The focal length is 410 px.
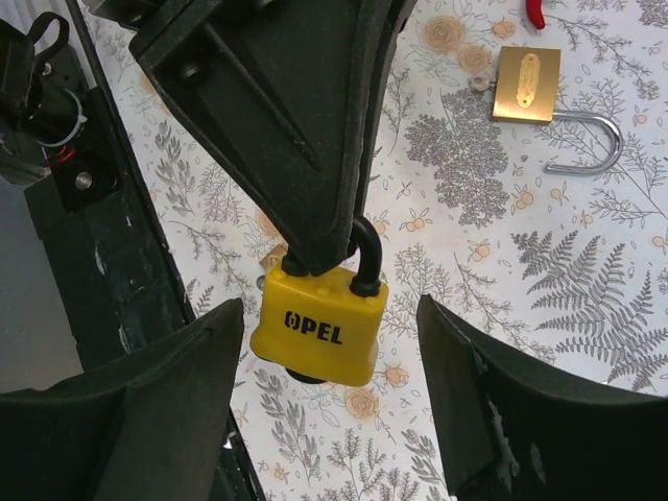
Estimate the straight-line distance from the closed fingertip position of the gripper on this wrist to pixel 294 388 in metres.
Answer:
0.246

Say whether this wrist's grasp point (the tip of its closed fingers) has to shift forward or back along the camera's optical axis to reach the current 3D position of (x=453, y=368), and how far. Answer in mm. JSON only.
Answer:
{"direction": "back", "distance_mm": 44}

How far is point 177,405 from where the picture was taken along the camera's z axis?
88 millimetres

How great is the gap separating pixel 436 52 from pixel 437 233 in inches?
6.91

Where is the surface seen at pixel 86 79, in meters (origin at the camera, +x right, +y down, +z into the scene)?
(-0.279, -0.197, 0.455)

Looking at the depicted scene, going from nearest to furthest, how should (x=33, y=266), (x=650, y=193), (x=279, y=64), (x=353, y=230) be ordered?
(x=279, y=64), (x=353, y=230), (x=650, y=193), (x=33, y=266)

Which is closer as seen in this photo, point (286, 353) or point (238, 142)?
point (238, 142)

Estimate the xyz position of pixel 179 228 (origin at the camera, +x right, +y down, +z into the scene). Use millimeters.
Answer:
(-157, -27, 412)

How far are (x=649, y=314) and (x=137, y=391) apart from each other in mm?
388

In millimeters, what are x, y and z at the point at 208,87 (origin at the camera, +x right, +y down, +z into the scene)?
(-37, -49, 119)

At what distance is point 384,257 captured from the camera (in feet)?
1.221

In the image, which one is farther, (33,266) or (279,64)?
(33,266)

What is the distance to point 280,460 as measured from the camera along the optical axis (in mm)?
364

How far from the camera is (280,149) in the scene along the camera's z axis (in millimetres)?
122

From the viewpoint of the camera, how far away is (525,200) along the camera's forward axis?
0.357 m

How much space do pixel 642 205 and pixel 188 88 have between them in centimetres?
37.4

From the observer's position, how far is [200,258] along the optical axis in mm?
404

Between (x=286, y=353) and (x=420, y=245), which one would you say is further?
(x=420, y=245)

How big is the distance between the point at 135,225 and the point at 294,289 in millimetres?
346

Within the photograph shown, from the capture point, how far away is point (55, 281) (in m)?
0.431

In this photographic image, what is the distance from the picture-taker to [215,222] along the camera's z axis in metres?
0.406

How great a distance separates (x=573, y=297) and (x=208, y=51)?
1.113ft

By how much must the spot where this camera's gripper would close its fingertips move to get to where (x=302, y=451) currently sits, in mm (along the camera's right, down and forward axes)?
(-27, 155, 213)

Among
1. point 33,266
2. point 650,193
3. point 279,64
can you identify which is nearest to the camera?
point 279,64

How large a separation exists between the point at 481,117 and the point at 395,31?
279 mm

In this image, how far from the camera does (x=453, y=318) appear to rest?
122 mm

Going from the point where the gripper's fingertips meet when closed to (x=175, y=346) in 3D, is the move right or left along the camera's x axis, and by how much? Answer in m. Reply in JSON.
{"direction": "left", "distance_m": 0.037}
